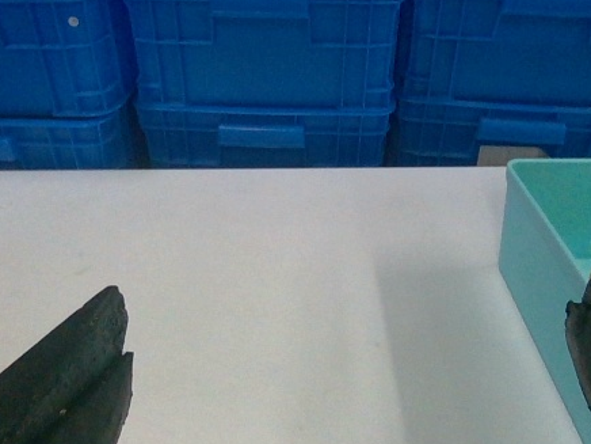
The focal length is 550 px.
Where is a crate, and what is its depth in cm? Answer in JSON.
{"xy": [298, 37], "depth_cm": 59.6}
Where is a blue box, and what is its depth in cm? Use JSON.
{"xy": [193, 136], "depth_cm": 66.3}
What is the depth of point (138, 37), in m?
0.604
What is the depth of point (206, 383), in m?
0.373
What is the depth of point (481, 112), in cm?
67.1
